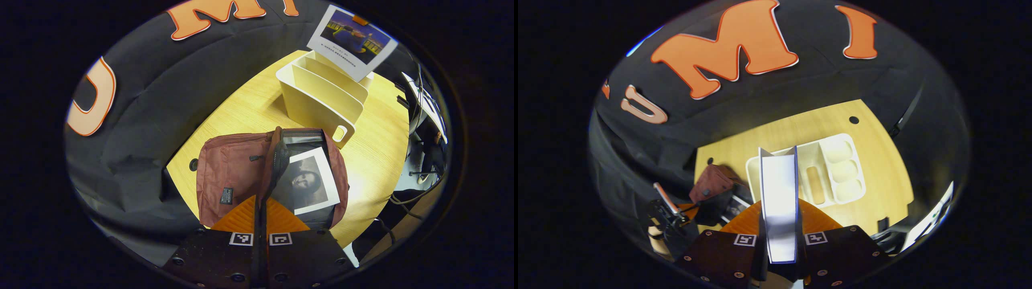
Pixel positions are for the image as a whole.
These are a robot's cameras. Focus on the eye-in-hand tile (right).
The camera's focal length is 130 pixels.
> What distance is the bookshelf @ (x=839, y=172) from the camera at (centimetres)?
It's about 33.6 cm away.
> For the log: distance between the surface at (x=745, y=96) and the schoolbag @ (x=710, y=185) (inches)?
About 17.9 in apart.
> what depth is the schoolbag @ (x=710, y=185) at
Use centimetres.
Somewhere near 51.3 cm.
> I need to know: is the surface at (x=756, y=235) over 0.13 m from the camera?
nope
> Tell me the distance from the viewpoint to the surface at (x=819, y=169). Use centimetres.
It's 49.7 cm away.
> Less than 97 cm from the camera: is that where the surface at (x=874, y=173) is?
yep
